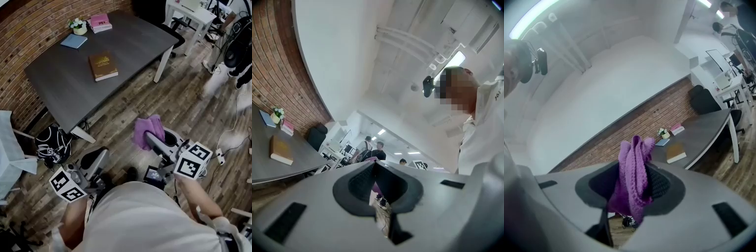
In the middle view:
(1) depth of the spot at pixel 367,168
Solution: I'd estimate 8.5 centimeters.
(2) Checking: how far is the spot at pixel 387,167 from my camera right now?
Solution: Maybe 8.5 centimeters.
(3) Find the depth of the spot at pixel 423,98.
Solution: About 202.8 centimeters from the camera.
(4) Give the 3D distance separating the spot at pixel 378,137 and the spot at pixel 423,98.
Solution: My estimate is 405.5 centimeters.
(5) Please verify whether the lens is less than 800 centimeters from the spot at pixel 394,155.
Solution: yes
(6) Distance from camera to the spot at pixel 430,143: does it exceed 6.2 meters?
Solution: no
